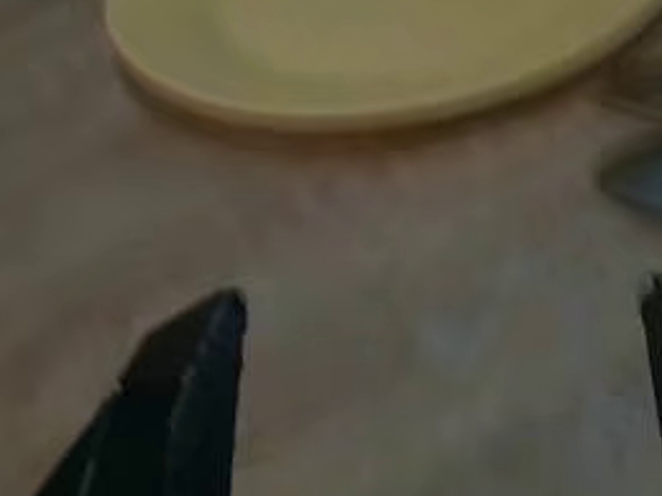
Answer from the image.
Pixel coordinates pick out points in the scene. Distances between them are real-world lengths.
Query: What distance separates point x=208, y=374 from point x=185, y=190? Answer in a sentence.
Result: They're about 20.4 cm apart.
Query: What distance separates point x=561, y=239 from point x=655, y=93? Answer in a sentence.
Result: They're about 6.1 cm apart.
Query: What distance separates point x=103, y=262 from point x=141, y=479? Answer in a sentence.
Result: They're about 20.6 cm apart.
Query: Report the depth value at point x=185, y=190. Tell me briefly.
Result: Maybe 29.3 cm.
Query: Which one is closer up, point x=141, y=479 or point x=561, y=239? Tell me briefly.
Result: Point x=141, y=479, it seems.
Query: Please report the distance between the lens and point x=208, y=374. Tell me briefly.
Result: Close to 9.2 cm.
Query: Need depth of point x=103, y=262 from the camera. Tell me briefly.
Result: 27.8 cm or so.
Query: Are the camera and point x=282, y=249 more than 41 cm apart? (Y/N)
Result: N
